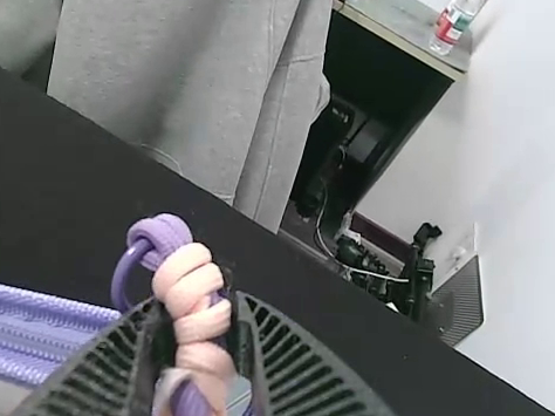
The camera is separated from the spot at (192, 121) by 67.8 cm.
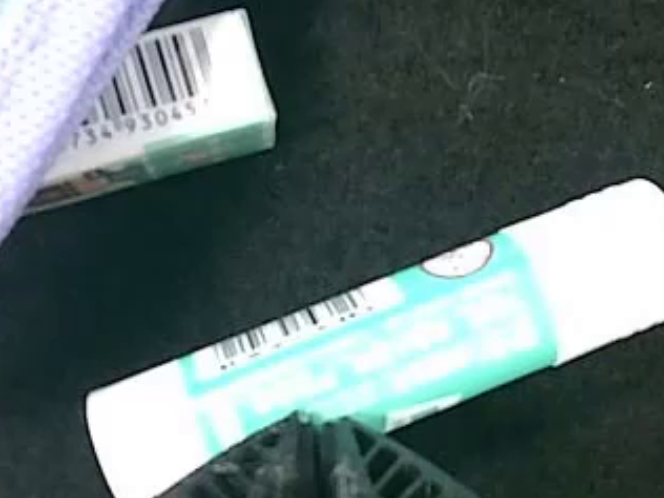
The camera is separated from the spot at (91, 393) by 15.9 cm.
